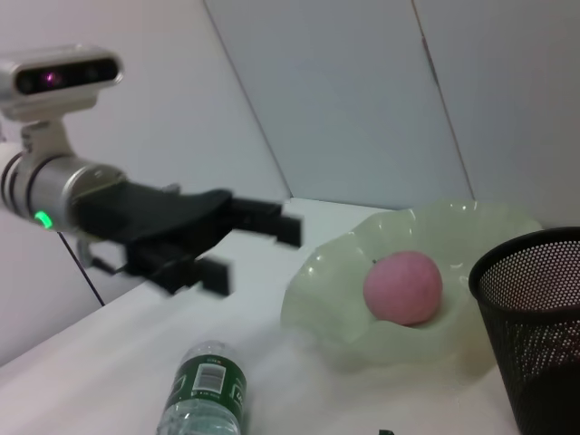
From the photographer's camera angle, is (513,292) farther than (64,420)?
No

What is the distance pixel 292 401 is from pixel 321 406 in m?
0.030

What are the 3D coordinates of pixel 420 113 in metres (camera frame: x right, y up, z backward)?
(0.134, 0.113, -0.594)

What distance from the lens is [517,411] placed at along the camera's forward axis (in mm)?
312

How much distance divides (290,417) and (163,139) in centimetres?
55.5

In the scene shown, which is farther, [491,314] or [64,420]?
[64,420]

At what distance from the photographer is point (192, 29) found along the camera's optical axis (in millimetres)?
853

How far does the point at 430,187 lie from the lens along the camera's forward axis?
64.6 centimetres

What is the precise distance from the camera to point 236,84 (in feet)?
2.941

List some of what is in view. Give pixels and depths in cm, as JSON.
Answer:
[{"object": "pink peach", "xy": [404, 288], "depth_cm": 44.3}]

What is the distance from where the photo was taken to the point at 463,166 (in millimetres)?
585

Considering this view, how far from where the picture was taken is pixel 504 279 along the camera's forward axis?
32.3 cm

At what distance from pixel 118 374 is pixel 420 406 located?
35.9cm

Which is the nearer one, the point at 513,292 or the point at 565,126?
the point at 513,292

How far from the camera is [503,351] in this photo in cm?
29.0

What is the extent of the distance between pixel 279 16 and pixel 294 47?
0.042 m

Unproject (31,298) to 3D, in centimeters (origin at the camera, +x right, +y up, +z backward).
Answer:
(-39.2, -11.8, -82.1)

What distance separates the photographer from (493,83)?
1.629 ft
